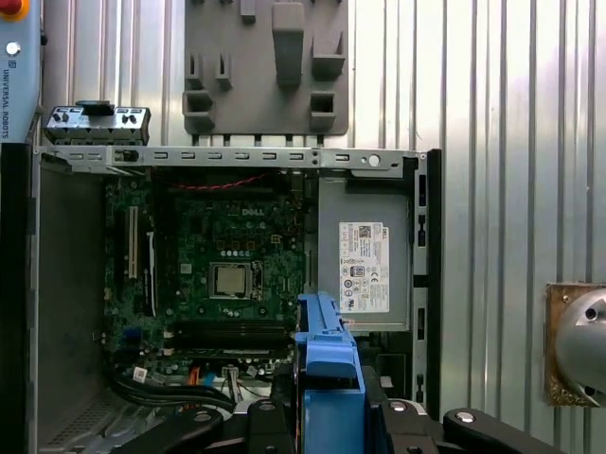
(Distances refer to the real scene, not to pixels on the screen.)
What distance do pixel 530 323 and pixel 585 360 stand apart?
2.71 inches

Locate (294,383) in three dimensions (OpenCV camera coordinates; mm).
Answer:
(-3, 56, 138)

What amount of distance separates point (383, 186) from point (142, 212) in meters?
0.292

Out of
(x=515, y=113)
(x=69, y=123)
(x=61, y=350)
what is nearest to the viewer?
(x=69, y=123)

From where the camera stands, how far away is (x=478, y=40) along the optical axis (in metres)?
0.488

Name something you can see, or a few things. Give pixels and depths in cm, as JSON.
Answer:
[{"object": "grey fixture plate", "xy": [266, 66], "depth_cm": 47.3}, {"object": "motherboard", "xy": [222, 274], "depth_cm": 45.2}]

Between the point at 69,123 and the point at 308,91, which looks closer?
the point at 69,123

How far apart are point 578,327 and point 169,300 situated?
0.489m

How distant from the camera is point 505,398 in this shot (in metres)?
0.484

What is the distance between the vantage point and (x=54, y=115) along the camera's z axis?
0.340 m

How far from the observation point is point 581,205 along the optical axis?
1.603ft

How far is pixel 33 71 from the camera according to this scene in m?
0.432

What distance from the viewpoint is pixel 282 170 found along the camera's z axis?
0.330 metres

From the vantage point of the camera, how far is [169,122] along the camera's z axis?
0.476 meters

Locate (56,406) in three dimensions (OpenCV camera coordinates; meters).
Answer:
(-0.239, 0.169, 0.358)

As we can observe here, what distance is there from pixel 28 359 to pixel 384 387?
0.974ft

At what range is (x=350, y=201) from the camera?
1.057 feet

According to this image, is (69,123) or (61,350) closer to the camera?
(69,123)
